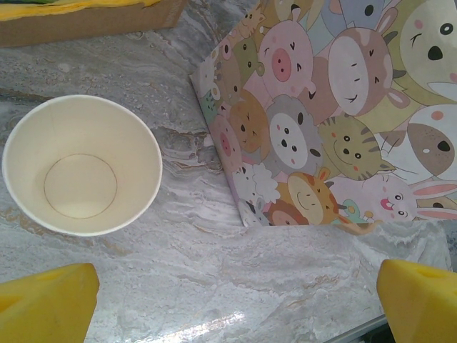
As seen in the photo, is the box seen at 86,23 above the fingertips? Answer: Yes.
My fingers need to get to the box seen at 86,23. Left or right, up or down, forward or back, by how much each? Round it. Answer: Left 15 cm, up 9 cm, forward 24 cm.
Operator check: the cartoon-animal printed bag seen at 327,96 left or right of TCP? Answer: Right.
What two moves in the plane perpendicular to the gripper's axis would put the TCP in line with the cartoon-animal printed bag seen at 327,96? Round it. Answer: Right 6 cm, up 4 cm.
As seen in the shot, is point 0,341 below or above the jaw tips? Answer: Below.
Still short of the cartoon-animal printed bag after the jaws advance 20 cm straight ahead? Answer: No.
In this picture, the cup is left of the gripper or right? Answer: Left.
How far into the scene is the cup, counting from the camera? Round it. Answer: 26 cm.
